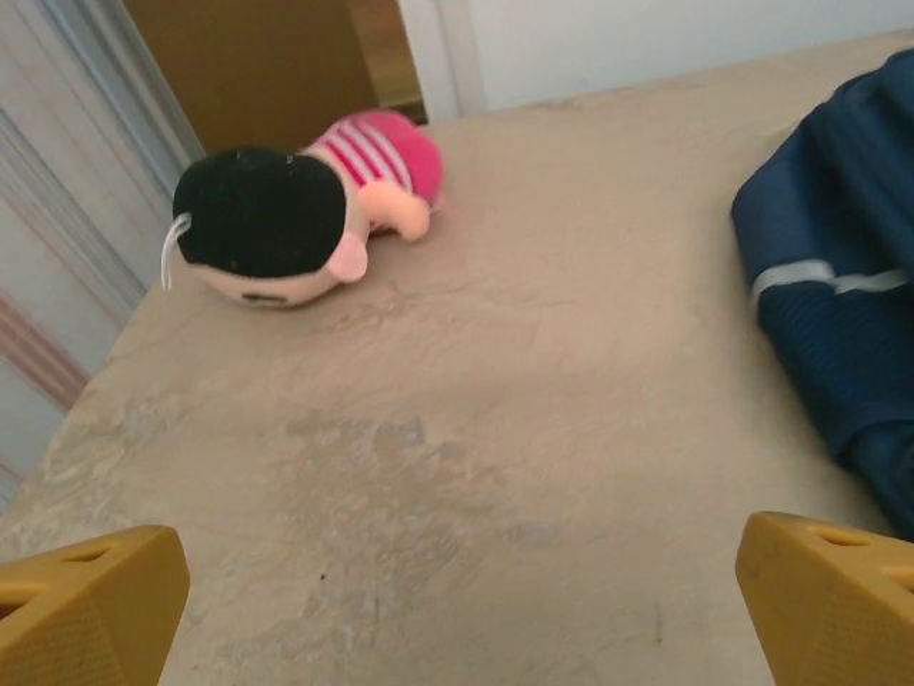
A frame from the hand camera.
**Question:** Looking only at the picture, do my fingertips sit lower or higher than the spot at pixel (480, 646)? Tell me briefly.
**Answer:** In the picture, the fingertips appear higher than the spot at pixel (480, 646).

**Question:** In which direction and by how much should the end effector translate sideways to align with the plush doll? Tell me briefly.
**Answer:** 9.3 cm to the left.

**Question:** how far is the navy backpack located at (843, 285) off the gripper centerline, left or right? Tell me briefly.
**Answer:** Best guess: 15.6 cm to the right.

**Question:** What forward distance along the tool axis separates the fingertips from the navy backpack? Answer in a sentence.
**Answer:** That'd be 14.8 cm.

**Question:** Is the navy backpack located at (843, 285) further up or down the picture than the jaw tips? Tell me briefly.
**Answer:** The navy backpack located at (843, 285) is further up in the picture.

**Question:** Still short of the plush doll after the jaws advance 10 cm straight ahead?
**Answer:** yep

